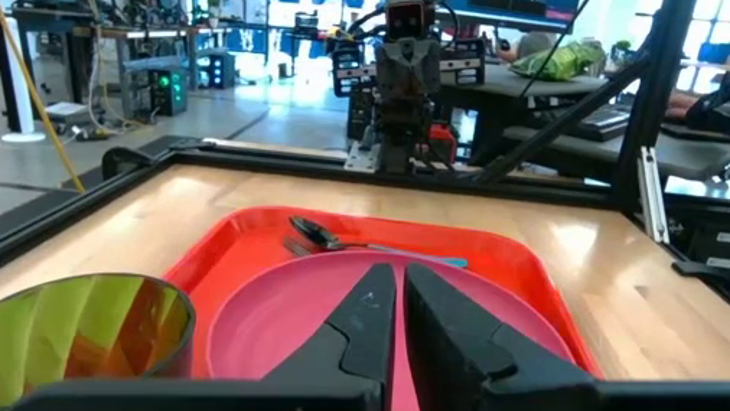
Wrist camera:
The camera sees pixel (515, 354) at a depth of 6.4 cm.
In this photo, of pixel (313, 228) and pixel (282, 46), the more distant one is pixel (282, 46).
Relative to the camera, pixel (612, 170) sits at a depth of 84.4 cm.
